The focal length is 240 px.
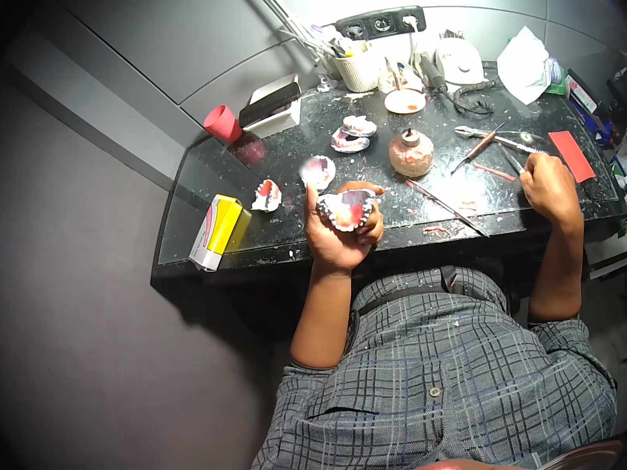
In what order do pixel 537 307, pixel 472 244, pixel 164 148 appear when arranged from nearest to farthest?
pixel 537 307 < pixel 472 244 < pixel 164 148

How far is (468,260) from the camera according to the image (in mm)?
398

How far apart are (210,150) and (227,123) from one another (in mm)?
139

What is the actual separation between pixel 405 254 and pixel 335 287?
175mm

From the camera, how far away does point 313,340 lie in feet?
1.225

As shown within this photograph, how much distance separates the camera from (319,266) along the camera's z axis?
1.127ft

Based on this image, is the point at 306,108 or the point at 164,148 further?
the point at 164,148

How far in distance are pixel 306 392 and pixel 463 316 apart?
0.864 feet

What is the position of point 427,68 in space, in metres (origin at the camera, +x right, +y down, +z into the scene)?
(0.248, -0.382, 0.401)

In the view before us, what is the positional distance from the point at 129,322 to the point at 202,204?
1.322 feet

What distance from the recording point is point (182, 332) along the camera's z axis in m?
0.691

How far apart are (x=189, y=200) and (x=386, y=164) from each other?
20.87 inches

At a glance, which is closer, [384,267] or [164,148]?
[384,267]

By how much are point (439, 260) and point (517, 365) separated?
0.281m

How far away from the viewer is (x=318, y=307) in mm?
366

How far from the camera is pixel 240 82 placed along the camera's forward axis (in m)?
0.553

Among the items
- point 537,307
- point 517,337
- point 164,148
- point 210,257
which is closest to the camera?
point 517,337

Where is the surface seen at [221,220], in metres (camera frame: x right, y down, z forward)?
(-0.191, -0.032, 0.477)

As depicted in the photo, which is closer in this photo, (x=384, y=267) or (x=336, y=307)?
(x=336, y=307)

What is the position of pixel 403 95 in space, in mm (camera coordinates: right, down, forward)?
(139, -224, 317)

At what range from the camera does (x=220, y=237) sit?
47.5 centimetres

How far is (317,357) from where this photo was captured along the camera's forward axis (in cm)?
37.5

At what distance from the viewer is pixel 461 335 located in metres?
0.242
